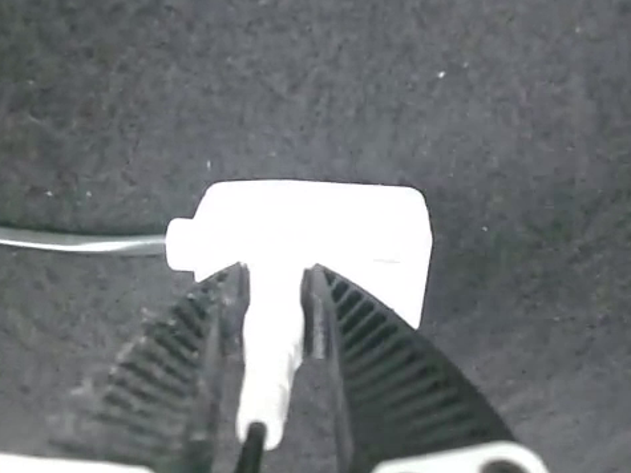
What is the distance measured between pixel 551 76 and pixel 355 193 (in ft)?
0.15

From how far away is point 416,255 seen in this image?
13.3 cm

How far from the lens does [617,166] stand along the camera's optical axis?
0.402 ft

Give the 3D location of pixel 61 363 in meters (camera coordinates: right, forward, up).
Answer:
(-0.064, 0.155, -0.032)

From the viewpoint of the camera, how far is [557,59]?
112mm

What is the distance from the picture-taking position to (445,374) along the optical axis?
98 millimetres

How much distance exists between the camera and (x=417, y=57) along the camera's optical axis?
0.11 meters

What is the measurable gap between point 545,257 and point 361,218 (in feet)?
0.14

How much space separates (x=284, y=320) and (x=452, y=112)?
5.4 cm

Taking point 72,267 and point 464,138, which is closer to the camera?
point 464,138

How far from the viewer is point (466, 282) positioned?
13.8 cm

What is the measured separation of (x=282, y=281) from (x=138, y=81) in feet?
0.17

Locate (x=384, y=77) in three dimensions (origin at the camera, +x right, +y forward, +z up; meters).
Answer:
(0.013, 0.115, 0.031)

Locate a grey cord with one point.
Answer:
(28,237)

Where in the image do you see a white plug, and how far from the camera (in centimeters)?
(271, 356), 11.8 centimeters

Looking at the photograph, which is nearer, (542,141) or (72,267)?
(542,141)

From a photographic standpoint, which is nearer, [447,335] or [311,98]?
[311,98]

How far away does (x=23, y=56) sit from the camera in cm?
11.6

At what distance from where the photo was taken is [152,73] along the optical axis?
0.383 feet
